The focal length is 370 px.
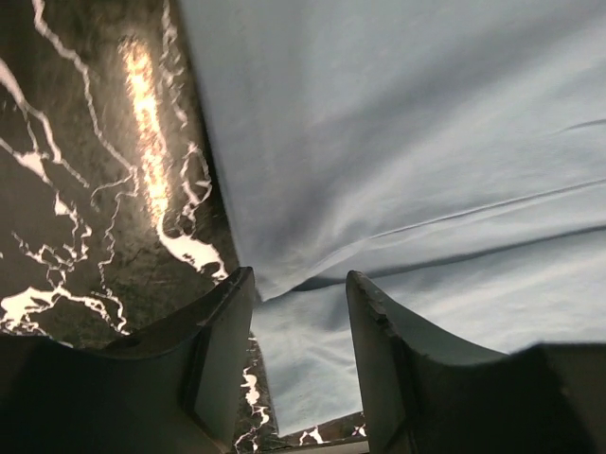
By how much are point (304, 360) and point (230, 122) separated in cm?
13.8

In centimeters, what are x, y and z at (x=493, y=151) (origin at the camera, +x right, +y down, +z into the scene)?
(8.8, -3.7, 17.1)

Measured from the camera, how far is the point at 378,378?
0.303 ft

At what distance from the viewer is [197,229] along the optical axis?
0.166 m

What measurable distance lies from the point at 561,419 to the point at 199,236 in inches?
6.02

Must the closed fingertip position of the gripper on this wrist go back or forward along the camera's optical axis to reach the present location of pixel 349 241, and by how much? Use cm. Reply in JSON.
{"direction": "forward", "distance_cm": 3.4}

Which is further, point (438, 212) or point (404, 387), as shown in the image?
point (438, 212)

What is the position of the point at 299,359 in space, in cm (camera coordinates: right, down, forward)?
(-0.3, 7.4, 21.0)

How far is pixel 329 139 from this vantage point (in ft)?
0.510

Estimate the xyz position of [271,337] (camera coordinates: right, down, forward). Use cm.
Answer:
(-1.8, 5.8, 20.0)

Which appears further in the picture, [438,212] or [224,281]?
[438,212]

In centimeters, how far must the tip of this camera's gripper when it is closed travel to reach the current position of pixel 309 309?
5.3

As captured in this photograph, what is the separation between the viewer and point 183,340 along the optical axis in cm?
7.5

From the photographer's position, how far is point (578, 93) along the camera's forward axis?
0.163 m

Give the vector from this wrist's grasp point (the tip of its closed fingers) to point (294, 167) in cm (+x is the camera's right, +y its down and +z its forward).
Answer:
(-0.3, -4.6, 1.0)

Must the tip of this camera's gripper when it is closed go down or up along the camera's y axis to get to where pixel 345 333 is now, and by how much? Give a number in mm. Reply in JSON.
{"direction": "down", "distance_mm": 38}

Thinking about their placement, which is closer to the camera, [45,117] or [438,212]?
[45,117]

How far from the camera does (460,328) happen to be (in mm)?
229

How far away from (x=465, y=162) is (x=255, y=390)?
0.178 meters

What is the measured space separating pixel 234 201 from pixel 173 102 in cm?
4.7

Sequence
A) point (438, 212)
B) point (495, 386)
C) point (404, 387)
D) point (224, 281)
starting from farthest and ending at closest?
point (438, 212) → point (224, 281) → point (404, 387) → point (495, 386)

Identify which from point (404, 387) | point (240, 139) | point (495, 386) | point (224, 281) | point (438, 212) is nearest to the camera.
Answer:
point (495, 386)

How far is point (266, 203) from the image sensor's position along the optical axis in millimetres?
165

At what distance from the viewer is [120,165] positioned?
14.5 centimetres

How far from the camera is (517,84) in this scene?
157 mm

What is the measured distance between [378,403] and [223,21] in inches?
5.12

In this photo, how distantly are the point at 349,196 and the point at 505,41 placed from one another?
0.290ft
